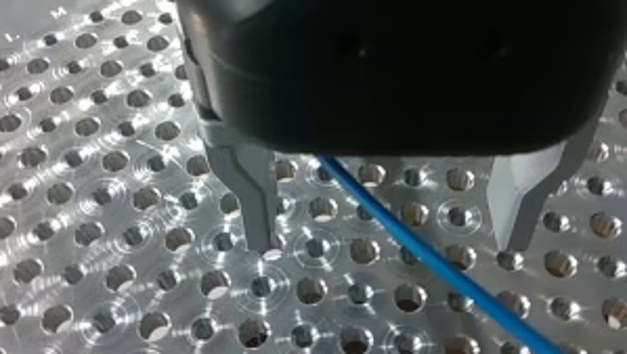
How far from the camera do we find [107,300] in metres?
0.19

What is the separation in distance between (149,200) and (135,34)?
0.08 metres

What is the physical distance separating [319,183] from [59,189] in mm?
85

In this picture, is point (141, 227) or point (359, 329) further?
point (141, 227)

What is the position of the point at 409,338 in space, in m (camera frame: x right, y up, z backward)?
(0.026, -0.044, -0.172)

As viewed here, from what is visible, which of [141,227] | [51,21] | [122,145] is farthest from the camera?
[51,21]

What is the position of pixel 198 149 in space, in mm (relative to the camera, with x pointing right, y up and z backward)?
(-39, 9, -217)

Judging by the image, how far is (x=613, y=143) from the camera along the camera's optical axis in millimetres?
205

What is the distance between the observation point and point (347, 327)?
175 mm

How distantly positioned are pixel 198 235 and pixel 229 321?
0.102 ft

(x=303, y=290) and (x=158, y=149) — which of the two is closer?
(x=303, y=290)

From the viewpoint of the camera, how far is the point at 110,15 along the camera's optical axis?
0.856 feet

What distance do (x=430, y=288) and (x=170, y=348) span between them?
7.5 centimetres

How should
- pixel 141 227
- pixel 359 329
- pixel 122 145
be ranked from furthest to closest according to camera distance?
1. pixel 122 145
2. pixel 141 227
3. pixel 359 329

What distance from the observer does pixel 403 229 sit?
0.618 ft

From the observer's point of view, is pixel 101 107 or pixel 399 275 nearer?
pixel 399 275

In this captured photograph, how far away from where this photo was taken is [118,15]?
0.26m

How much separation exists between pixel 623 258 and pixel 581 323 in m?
0.03

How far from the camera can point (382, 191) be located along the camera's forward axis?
0.20m

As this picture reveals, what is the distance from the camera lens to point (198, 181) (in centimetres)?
20.9

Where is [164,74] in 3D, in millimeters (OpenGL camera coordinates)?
(-55, 38, -239)

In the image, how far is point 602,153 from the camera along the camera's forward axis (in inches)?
7.98
